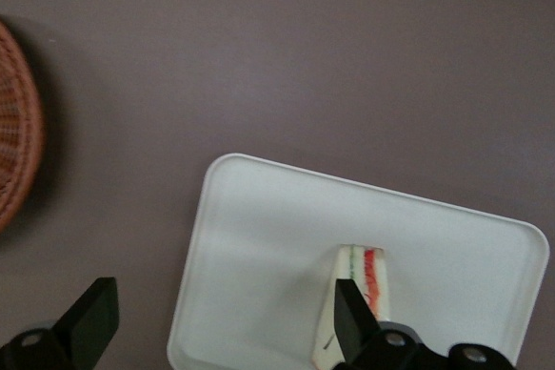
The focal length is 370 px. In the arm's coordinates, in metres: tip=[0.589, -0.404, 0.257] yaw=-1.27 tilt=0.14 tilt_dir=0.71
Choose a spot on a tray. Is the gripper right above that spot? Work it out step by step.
Tray: pixel (274, 221)
Going straight down, the gripper lands at: (257, 203)
Error right in the image ≈ 0.018 m
Error up in the image ≈ -0.021 m
Image right, in the arm's axes = (cos(yaw), sin(yaw)) = (cos(-1.27), sin(-1.27)) = (0.296, -0.955)
Image up, in the arm's axes = (-sin(yaw), cos(yaw)) = (0.955, 0.296)
Move = error right · image right + error up · image up = 0.018 · (0.296, -0.955) + (-0.021) · (0.955, 0.296) = (-0.015, -0.023) m
New position = tip + move = (0.589, -0.404) + (-0.015, -0.023) = (0.574, -0.427) m
Length of the move = √((-0.015)² + (-0.023)²) = 0.027 m
Lined up (within 0.02 m)? 0.027 ≥ 0.02, so no
